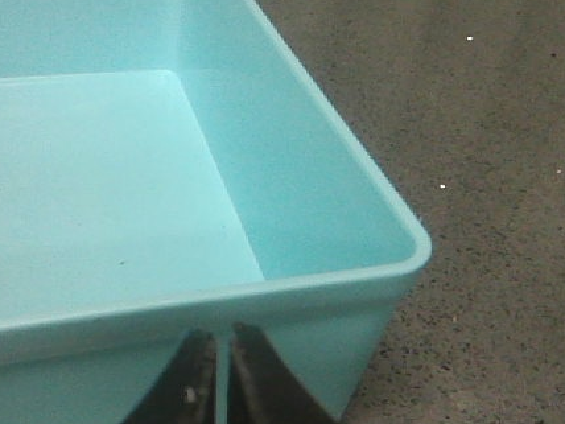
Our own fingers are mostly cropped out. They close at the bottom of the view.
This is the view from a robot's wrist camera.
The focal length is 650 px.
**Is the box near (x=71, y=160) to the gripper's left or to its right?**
Left

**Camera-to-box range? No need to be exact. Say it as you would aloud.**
Three hundred sixty-seven millimetres

